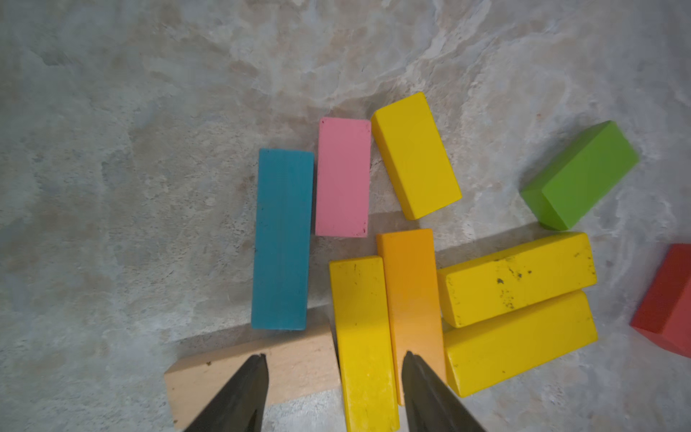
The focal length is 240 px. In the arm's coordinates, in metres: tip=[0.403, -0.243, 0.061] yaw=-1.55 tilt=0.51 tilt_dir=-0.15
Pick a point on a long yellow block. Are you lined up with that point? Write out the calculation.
Long yellow block: pixel (360, 336)
Spot straight below the gripper: (330, 330)
Gap right in the picture ≈ 0.017 m
Gap up in the picture ≈ -0.003 m
Picture right, in the arm's axes = (cos(yaw), sin(yaw)) = (cos(-1.55), sin(-1.55)) = (0.021, -1.000)
Picture up, in the arm's axes = (-sin(yaw), cos(yaw)) = (1.000, 0.021)
Move = gap right × picture right + gap up × picture up = 0.017 × (0.021, -1.000) + (-0.003) × (1.000, 0.021) = (-0.003, -0.017) m
Target = tip + move = (0.403, -0.243) + (-0.003, -0.017) = (0.400, -0.260) m
Length of the move = √((-0.003)² + (-0.017)²) = 0.017 m
Lined up (within 0.02 m)? 0.017 < 0.02, so yes
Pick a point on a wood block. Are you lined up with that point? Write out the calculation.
Wood block: pixel (295, 365)
Spot straight below the gripper: (330, 330)
Gap right in the picture ≈ -0.018 m
Gap up in the picture ≈ -0.017 m
Picture right, in the arm's axes = (cos(yaw), sin(yaw)) = (cos(-1.55), sin(-1.55)) = (0.021, -1.000)
Picture up, in the arm's axes = (-sin(yaw), cos(yaw)) = (1.000, 0.021)
Move = gap right × picture right + gap up × picture up = -0.018 × (0.021, -1.000) + (-0.017) × (1.000, 0.021) = (-0.017, 0.018) m
Target = tip + move = (0.403, -0.243) + (-0.017, 0.018) = (0.386, -0.225) m
Length of the move = √((-0.017)² + 0.018²) = 0.025 m
Lined up (within 0.02 m)? 0.025 ≥ 0.02, so no
